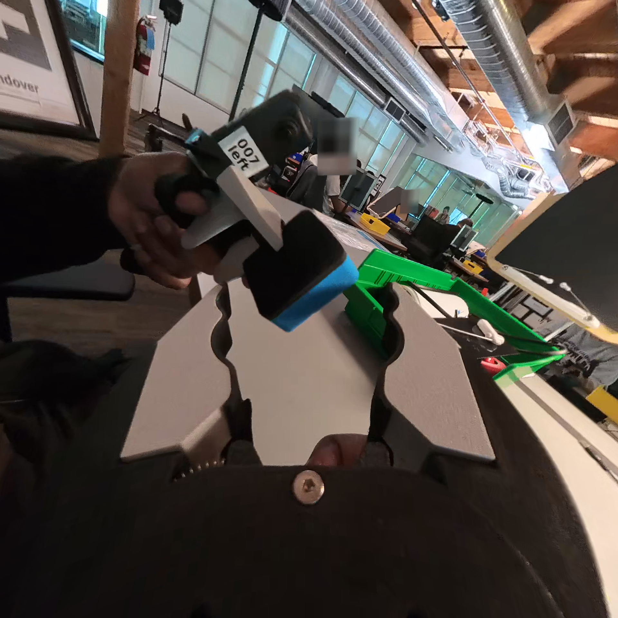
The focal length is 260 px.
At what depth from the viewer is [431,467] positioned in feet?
0.202

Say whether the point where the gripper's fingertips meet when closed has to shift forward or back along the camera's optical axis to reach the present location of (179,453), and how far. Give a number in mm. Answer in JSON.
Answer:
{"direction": "back", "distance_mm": 93}

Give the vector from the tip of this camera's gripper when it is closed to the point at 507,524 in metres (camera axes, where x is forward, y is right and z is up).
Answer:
(-0.103, 0.041, -0.056)

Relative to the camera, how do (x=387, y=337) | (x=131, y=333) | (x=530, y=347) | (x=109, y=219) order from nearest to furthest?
(x=387, y=337) → (x=109, y=219) → (x=530, y=347) → (x=131, y=333)

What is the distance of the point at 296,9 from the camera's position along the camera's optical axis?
4437 mm

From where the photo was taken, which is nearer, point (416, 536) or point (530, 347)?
point (416, 536)

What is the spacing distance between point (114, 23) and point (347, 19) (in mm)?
3826

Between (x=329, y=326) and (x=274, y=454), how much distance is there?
19.2cm

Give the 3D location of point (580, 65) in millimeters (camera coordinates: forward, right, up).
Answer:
(3378, 3537, 3172)

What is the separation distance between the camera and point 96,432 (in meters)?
0.063

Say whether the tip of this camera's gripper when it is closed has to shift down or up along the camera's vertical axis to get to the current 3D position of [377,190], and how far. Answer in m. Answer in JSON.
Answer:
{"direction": "up", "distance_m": 1.720}

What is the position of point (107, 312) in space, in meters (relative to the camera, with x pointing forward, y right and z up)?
(1.176, -0.913, -0.015)

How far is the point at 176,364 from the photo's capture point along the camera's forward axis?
0.082 m

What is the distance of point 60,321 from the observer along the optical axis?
1.039 meters

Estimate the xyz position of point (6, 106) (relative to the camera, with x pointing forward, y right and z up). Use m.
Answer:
(0.360, -0.420, 0.282)

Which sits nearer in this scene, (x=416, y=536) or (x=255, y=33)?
(x=416, y=536)

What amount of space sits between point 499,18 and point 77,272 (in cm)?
381.9

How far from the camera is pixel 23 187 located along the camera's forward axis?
218mm

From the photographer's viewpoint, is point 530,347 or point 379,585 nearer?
point 379,585

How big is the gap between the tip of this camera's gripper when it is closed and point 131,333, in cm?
127.1

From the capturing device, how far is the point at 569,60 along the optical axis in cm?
340.8

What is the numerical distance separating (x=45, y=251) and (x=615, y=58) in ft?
18.129

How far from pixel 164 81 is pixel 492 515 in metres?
6.750

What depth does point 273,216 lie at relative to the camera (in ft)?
0.484

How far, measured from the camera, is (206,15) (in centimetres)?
460.5

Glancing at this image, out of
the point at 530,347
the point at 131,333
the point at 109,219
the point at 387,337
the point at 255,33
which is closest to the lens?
the point at 387,337

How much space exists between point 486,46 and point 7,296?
404.6 centimetres
